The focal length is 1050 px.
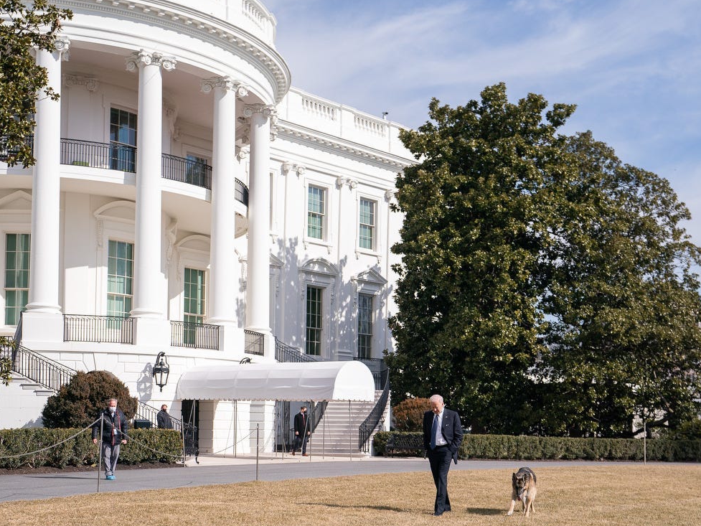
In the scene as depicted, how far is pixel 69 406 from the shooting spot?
83.3ft

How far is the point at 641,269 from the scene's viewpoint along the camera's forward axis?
37.1 metres

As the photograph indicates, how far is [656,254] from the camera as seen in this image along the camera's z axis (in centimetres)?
3734

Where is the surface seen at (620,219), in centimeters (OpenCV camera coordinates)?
(952, -152, 3711)

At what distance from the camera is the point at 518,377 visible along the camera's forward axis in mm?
35199

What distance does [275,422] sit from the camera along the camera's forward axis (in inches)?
1479

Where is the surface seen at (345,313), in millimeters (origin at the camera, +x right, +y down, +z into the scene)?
(-218, 2172, 45413)

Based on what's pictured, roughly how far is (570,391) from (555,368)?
89 cm

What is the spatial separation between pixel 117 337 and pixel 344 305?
15921mm

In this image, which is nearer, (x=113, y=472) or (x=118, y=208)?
(x=113, y=472)

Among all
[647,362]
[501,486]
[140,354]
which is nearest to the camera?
[501,486]

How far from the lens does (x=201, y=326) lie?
32234mm

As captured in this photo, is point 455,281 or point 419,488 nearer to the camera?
point 419,488

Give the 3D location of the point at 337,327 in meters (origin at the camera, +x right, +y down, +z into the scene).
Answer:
(-0.55, 2.76, 44.94)

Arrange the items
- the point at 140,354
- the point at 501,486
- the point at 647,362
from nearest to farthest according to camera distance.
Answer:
1. the point at 501,486
2. the point at 140,354
3. the point at 647,362

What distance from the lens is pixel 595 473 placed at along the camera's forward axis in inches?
967

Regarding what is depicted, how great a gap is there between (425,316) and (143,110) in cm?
1271

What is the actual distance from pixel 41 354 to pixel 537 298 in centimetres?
1640

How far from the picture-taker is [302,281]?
43.5m

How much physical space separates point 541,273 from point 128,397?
16.0 meters

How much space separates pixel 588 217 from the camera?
35349mm

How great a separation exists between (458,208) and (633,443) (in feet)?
31.6

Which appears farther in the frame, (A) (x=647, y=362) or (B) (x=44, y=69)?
(A) (x=647, y=362)
